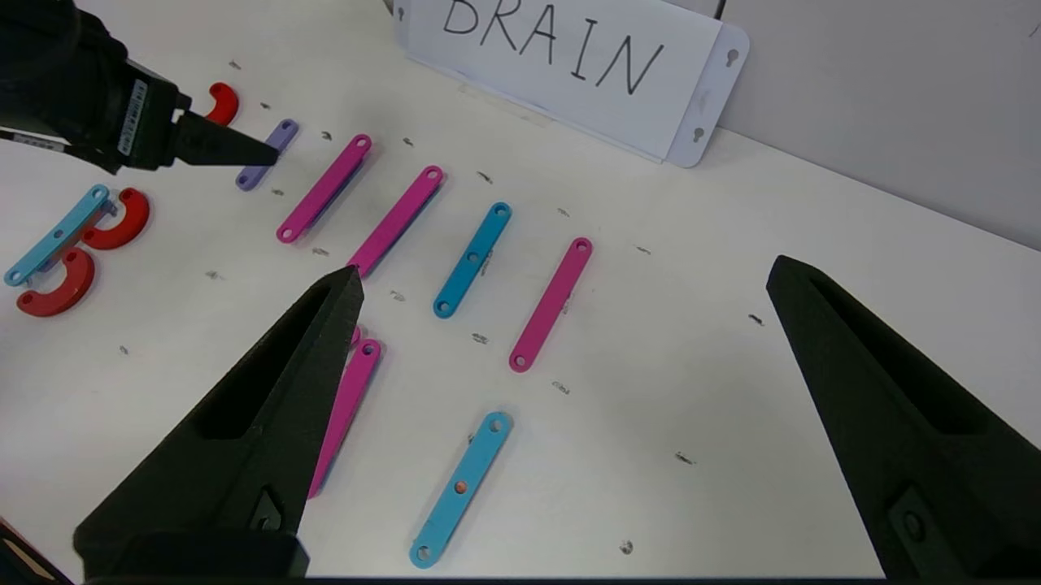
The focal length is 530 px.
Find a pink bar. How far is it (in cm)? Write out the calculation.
Location: (327, 188)
Edges: (282, 241), (368, 136)
Apparent size = √((368 − 282)² + (241 − 136)²) = 136 px
True size ≈ 12.9 cm
Depth = focal length × true size ÷ apparent size = 530 × 12.9 ÷ 136 = 50.3 cm
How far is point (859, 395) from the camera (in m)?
0.10
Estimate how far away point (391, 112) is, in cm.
53.4
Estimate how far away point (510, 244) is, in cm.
46.6
